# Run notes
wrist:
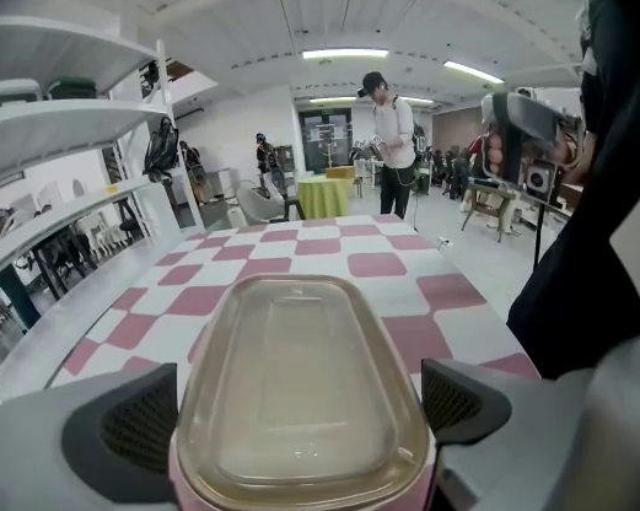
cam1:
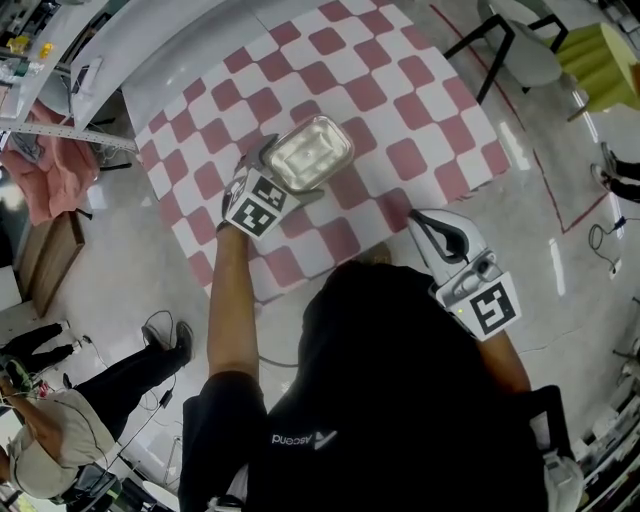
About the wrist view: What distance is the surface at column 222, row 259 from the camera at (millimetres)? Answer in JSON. {"value_mm": 372}
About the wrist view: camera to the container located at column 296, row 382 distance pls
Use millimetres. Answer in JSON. {"value_mm": 107}
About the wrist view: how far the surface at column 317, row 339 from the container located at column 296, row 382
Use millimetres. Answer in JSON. {"value_mm": 35}
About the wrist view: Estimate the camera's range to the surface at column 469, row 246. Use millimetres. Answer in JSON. {"value_mm": 2139}
